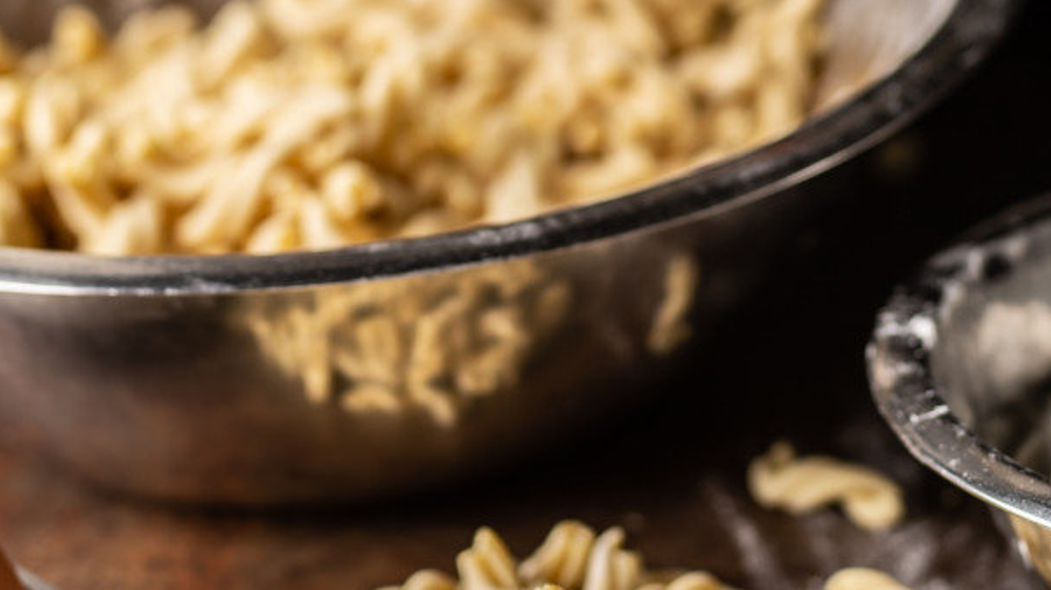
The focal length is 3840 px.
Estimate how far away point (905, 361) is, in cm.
100.0
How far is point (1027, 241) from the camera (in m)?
1.063
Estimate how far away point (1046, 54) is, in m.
1.376
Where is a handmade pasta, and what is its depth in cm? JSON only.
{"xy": [825, 488], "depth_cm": 109.0}
